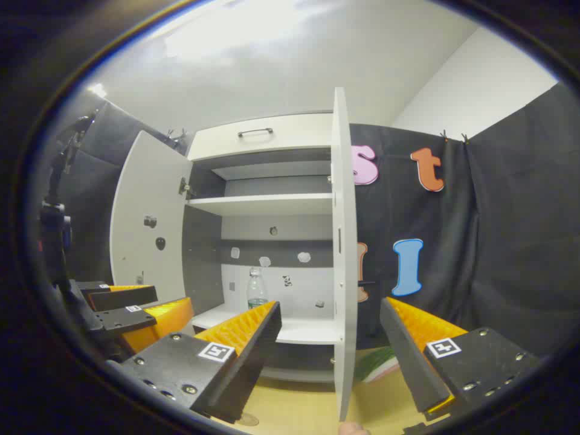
Pixel (438, 103) sits 100.6 cm from the camera.
Checking pixel (254, 125) against pixel (342, 102), the farther from the camera turns out to be pixel (254, 125).
From where the picture was taken, pixel (313, 198) is about 49.0 cm away.
Looking through the camera, pixel (299, 75) is about 136.6 cm away.
